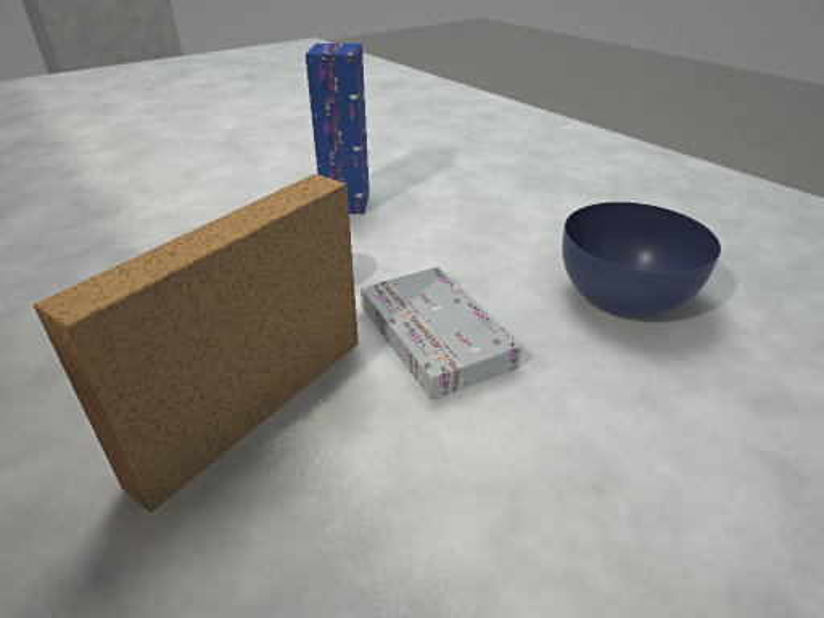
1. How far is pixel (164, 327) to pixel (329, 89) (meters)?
0.373
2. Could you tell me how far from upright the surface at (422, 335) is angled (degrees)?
90
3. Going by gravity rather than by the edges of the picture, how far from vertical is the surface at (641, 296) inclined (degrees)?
13
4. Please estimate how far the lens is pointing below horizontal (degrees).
36
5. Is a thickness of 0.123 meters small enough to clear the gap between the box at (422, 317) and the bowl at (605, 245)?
nope
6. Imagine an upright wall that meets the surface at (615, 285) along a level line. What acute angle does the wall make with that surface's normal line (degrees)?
83
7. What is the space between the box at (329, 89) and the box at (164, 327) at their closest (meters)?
0.224
